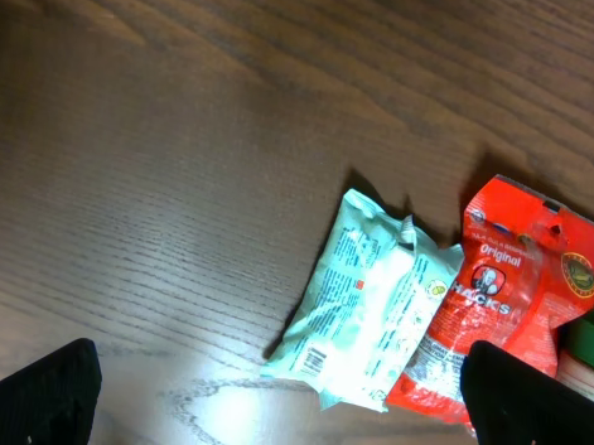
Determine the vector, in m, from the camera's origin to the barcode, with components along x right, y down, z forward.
(0.023, 0.086, 0.251)
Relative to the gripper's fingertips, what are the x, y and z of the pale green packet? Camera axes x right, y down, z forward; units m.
(0.061, 0.000, 0.142)
